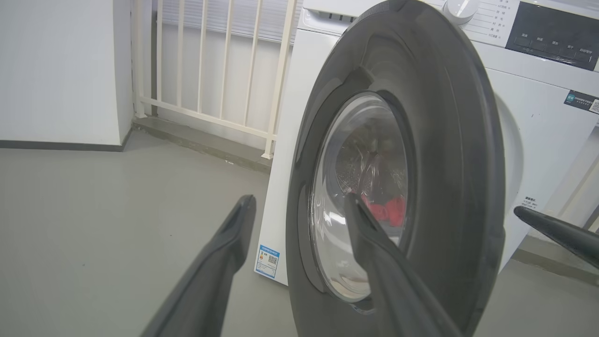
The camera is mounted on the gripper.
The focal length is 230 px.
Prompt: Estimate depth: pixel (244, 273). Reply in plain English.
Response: Pixel (244, 273) sits about 0.73 m away.

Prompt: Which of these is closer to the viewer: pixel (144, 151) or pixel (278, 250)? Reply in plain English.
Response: The closer one is pixel (278, 250).

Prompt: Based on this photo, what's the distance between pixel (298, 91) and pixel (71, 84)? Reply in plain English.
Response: It's about 1.48 m.

